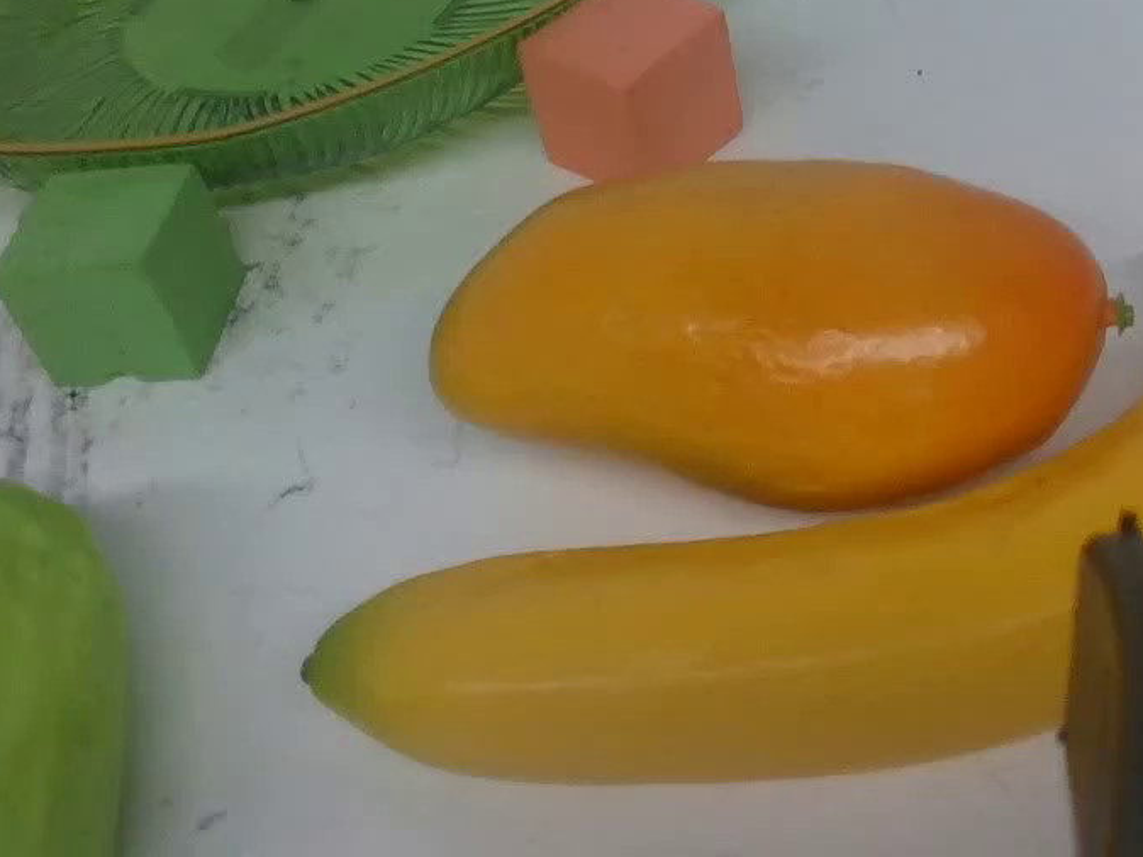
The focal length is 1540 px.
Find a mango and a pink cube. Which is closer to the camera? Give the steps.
Mango: pixel (808, 328), depth ≈ 25.6 cm
Pink cube: pixel (628, 65), depth ≈ 34.7 cm
Depths: 25.6 < 34.7
Closer: mango
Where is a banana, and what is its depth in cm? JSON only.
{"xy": [845, 647], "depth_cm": 22.5}
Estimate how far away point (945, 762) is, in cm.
24.5
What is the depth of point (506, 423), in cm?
29.2
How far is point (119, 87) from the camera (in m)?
0.433
